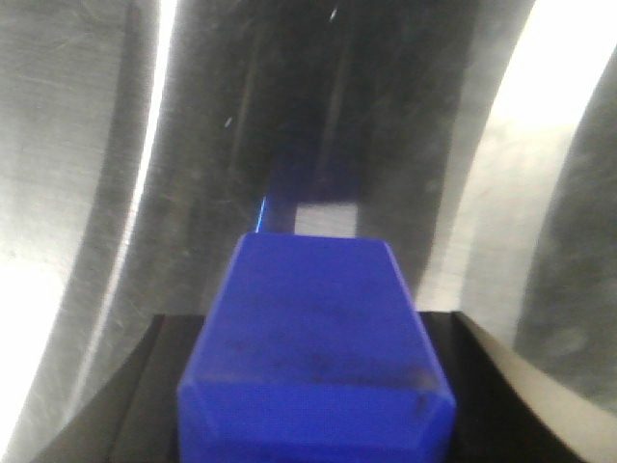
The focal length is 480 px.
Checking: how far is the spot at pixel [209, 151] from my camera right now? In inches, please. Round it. ~8 inches
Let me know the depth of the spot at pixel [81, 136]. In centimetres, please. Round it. ~20 centimetres
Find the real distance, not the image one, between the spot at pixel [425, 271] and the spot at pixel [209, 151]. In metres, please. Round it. ~0.10 metres
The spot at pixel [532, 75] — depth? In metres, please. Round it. ~0.17 metres
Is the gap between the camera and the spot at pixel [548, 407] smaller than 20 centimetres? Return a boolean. true
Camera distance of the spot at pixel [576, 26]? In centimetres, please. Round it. ~17 centimetres
